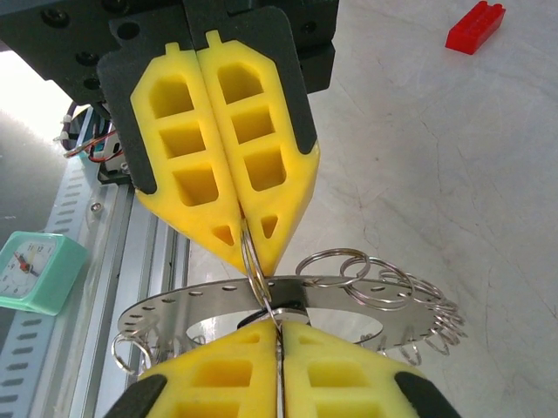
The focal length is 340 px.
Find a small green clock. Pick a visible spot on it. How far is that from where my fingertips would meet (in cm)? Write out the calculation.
Where the fingertips would meet: at (280, 339), depth: about 9.3 cm
Small green clock: at (41, 265), depth: about 27.4 cm
Forward = object depth - fingertip depth = 27.4 - 9.3 = 18.1 cm
Right of the fingertips: about -19.0 cm
Down from the fingertips: about 0.9 cm
Distance = sqrt(forward^2 + right^2 + down^2) = sqrt(18.1^2 + (-19.0)^2 + 0.9^2) = 26.3 cm
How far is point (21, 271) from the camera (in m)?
0.277
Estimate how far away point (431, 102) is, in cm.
34.2
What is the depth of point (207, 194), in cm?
10.0
